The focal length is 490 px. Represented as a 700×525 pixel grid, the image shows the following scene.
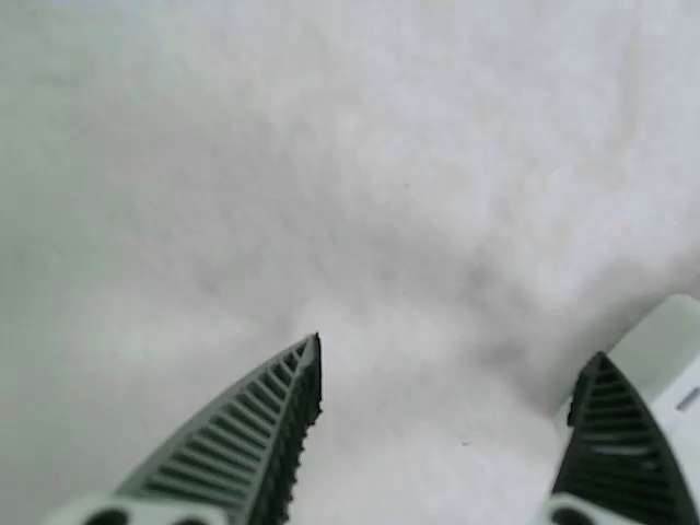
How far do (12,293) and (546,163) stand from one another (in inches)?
5.52

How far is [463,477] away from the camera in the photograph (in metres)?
0.148

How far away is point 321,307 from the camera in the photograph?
0.130 metres

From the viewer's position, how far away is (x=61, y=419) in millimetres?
145

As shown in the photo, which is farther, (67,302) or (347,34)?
(67,302)

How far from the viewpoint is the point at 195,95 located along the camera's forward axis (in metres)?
0.113

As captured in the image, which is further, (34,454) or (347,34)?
(34,454)

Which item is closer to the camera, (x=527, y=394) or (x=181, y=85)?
(x=181, y=85)

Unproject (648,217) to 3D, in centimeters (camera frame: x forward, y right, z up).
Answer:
(11.9, 7.2, 1.1)

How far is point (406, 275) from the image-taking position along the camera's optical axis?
12.7 cm

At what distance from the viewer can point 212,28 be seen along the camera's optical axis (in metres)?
0.108

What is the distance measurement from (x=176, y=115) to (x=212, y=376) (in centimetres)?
7.0

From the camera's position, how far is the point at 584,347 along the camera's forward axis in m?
0.132

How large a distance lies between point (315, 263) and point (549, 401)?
76 mm

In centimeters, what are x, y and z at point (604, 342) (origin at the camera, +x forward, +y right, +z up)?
(13.1, 6.7, -2.1)

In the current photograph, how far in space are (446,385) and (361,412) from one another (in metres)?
0.025

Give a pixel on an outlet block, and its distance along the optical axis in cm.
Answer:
(673, 350), 11.4 cm

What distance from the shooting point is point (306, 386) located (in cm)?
10.7
